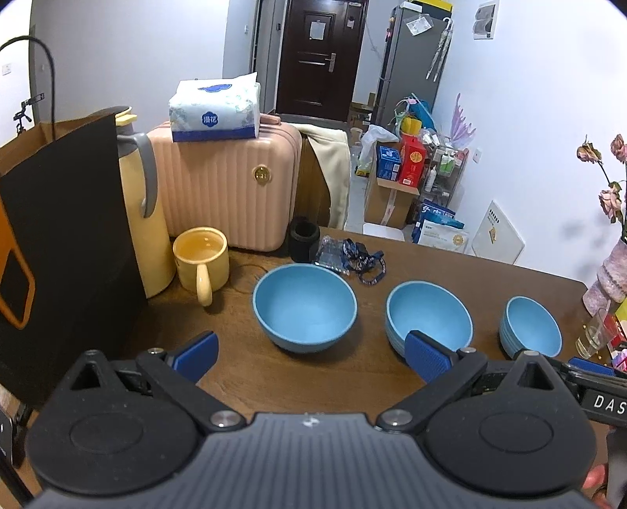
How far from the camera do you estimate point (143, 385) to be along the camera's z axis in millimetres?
83

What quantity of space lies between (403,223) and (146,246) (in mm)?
1985

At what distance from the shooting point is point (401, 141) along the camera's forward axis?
216.1 centimetres

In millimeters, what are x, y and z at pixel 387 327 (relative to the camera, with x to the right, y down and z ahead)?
(111, 99, 417)

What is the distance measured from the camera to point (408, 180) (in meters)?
1.887

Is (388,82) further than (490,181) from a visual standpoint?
Yes

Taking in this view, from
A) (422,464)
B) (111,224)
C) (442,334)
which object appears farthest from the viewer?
(442,334)

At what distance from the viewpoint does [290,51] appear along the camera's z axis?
3.819 meters

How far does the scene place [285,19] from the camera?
3.450m

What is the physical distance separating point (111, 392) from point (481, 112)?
223.1 centimetres

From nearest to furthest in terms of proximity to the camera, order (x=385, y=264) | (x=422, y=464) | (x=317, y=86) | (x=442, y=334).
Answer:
(x=422, y=464) → (x=442, y=334) → (x=385, y=264) → (x=317, y=86)

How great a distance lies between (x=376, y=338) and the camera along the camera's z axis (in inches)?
18.52

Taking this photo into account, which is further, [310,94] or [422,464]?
[310,94]

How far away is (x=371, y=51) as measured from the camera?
3722 millimetres

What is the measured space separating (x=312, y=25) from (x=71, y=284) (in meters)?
4.961

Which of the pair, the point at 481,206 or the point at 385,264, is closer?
the point at 385,264

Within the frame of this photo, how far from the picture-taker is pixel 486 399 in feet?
0.198

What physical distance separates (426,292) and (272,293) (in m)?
0.262

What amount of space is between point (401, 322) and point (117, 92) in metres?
3.388

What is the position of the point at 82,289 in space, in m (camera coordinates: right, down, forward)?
(-0.255, 0.032, 0.249)

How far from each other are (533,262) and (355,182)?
6.297ft

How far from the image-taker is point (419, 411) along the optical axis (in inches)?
2.49

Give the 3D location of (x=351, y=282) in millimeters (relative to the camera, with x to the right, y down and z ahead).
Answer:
(75, 43, 567)
